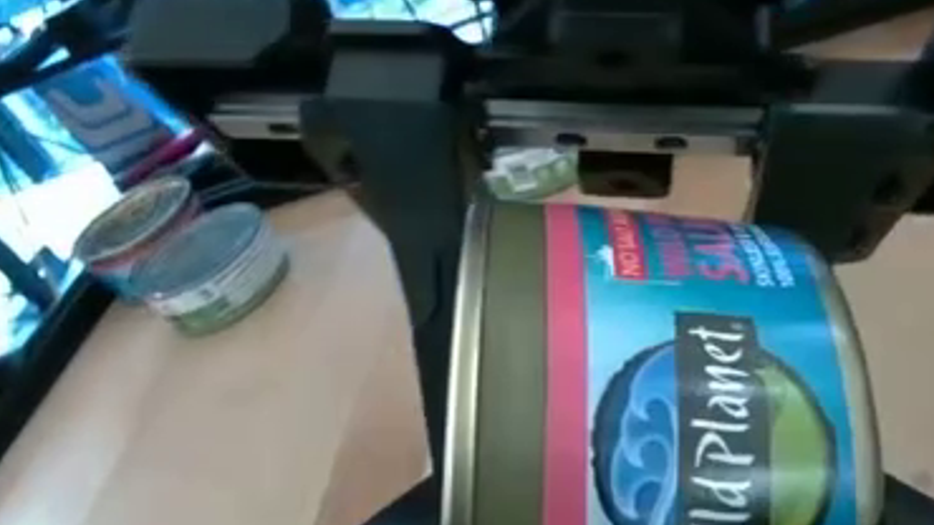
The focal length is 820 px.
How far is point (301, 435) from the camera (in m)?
0.370
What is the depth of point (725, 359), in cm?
8.6
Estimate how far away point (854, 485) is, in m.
0.083
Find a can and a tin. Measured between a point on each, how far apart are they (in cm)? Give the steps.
Can: pixel (665, 460), depth ≈ 8.1 cm
Tin: pixel (210, 273), depth ≈ 45.1 cm
Offset in the image plane ≈ 21.9 cm
Depth offset = 45.1 − 8.1 = 37.0 cm
Straight-line distance = √(offset in the image plane² + depth offset²) = √(21.9² + 37.0²) = 43.0 cm
